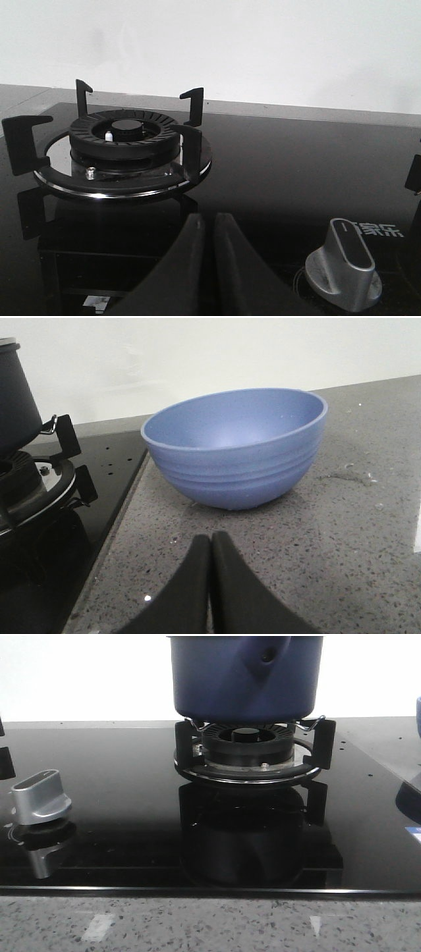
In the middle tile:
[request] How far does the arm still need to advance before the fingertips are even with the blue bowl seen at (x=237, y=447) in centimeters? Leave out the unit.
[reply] 9.6
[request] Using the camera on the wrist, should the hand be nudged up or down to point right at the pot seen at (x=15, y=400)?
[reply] up
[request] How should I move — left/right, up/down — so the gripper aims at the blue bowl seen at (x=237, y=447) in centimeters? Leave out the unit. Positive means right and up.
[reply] [1.6, 1.3]
